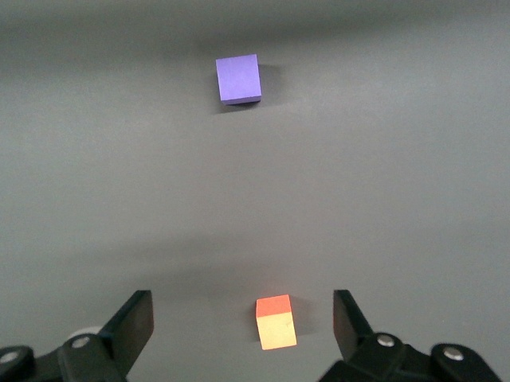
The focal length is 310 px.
Prompt: Any idea how wide the cube at (x=275, y=322) is? Measure in cm. No need to be exact.
Response: 6 centimeters

Prompt: What distance is the cube at (x=275, y=322) from the camera at? Measure in cm. No need to be exact.
Response: 52 centimeters

Prompt: Give me the direct distance from the cube at (x=275, y=322) to the purple block at (x=237, y=72). Measure in cm. No need to be exact.
Response: 41 centimeters

